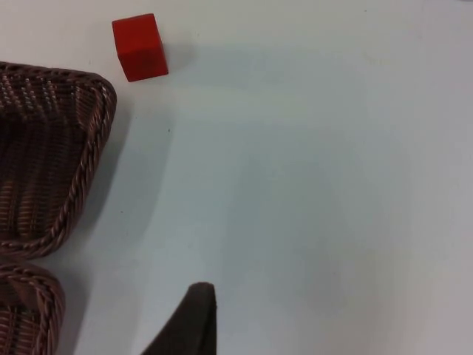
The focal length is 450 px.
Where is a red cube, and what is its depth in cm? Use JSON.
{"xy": [138, 44], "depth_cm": 49.6}
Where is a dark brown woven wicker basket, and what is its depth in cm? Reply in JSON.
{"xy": [58, 111], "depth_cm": 48.6}
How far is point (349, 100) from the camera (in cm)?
51.2
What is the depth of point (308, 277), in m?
0.428
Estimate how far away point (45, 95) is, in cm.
47.3
